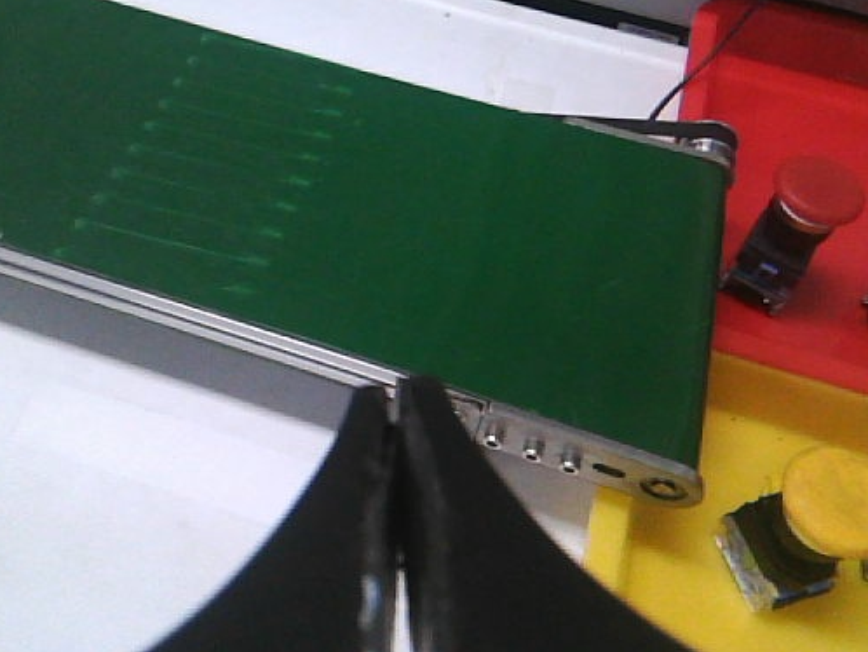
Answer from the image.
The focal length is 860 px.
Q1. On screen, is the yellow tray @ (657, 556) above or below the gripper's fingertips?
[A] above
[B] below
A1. [B]

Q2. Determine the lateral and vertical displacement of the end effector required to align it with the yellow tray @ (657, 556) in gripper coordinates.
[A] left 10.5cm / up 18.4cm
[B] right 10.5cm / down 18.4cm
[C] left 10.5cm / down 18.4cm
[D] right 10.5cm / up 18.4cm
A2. [B]

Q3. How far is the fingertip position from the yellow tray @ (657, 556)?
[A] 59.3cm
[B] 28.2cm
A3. [B]

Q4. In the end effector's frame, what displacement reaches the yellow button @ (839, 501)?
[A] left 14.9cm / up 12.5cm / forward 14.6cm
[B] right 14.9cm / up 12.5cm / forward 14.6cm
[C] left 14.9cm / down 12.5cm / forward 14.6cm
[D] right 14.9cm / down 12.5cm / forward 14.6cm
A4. [D]

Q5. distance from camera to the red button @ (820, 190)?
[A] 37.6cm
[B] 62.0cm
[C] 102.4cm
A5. [A]

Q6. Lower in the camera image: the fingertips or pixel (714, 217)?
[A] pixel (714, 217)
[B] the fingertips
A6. [B]

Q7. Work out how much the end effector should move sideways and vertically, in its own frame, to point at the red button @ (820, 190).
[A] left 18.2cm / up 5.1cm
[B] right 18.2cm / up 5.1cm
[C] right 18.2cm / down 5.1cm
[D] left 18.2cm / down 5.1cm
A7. [C]

